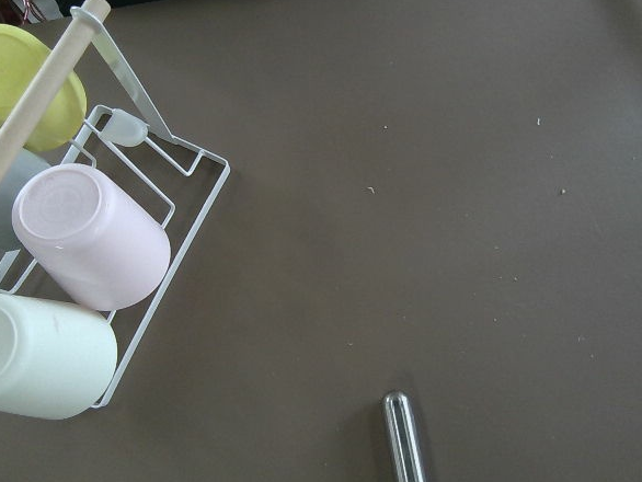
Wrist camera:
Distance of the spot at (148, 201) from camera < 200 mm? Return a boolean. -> false
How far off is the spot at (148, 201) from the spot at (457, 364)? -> That's roughly 304 mm.
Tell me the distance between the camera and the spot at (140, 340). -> About 428 mm.
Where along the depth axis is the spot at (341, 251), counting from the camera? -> 451 mm or so.
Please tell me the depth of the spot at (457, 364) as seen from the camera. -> The depth is 431 mm.
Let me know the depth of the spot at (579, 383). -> Somewhere near 430 mm.
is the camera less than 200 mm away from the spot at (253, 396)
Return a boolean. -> false
